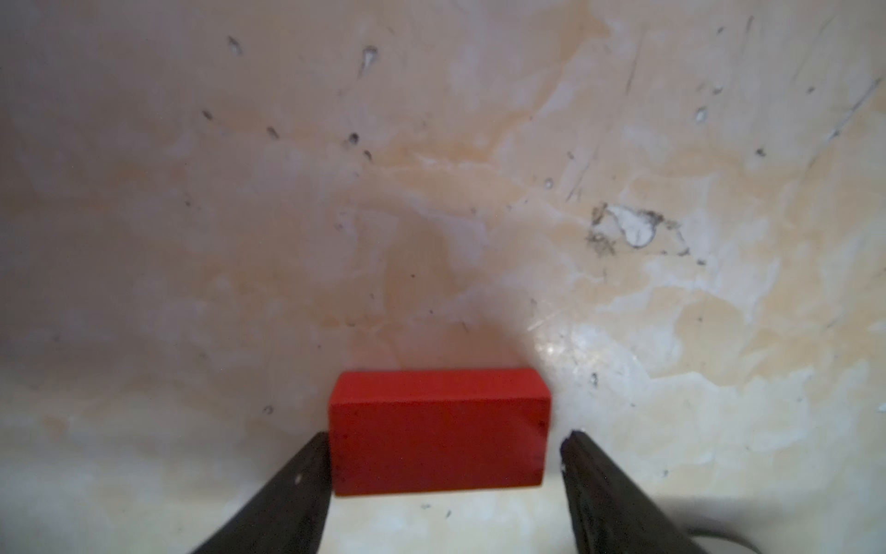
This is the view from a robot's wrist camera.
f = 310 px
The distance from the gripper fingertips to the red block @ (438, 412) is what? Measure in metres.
0.020 metres
